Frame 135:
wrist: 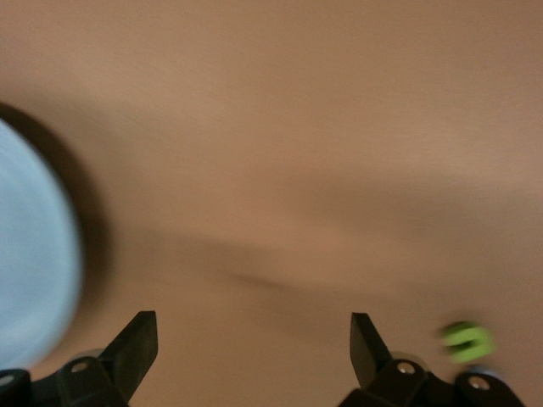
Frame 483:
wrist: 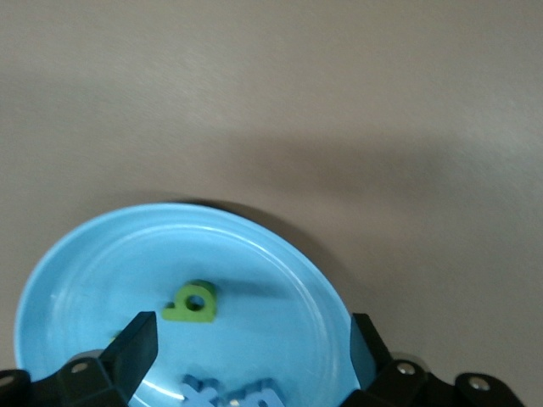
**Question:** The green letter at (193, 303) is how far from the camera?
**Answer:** about 20.0 cm

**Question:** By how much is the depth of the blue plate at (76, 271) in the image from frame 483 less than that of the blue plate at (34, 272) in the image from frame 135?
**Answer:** 3.4 cm

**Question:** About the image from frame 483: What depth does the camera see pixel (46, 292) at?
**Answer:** about 18.8 cm

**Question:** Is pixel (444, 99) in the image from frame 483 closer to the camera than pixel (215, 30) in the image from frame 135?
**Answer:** yep

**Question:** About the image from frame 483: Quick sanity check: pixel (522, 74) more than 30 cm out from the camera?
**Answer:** nope

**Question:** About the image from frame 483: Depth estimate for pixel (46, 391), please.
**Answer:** about 10.0 cm

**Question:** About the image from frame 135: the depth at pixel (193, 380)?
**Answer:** about 24.4 cm

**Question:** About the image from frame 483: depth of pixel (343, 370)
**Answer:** about 19.0 cm

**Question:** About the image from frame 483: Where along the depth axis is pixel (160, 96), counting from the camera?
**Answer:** about 17.9 cm

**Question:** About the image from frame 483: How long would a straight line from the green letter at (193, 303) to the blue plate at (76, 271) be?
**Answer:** about 7.1 cm

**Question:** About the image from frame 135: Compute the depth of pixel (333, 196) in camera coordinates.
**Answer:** about 21.4 cm

